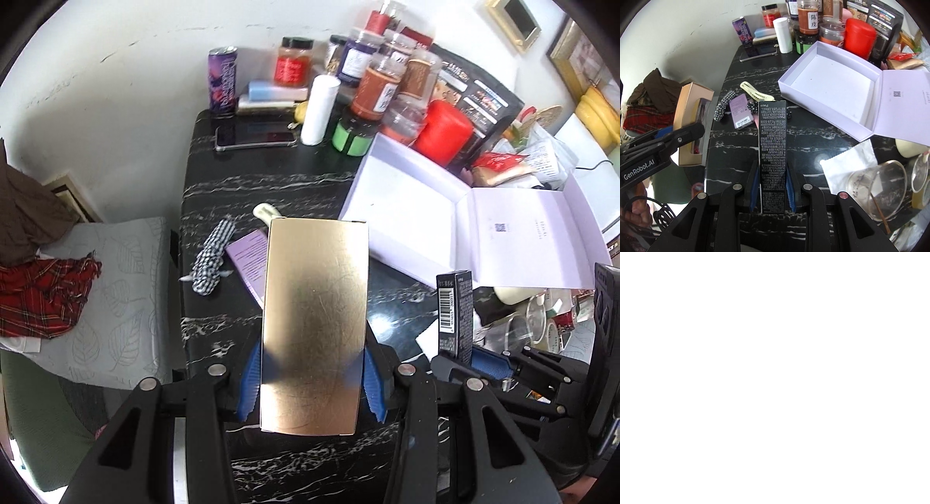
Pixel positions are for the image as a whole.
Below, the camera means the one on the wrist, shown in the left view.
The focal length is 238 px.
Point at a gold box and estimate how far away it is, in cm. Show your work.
Position in the image: (314, 321)
Endpoints: (262, 320), (365, 319)
Span in pixels = √((365 − 262)² + (320 − 319)²) = 103 px
True span ≈ 4.3 cm
Distance = focal length × true span ÷ span in pixels = 238 × 4.3 ÷ 103 = 9.9 cm
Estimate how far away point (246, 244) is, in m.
0.279
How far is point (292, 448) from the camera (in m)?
0.206
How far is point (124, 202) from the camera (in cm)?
57.7
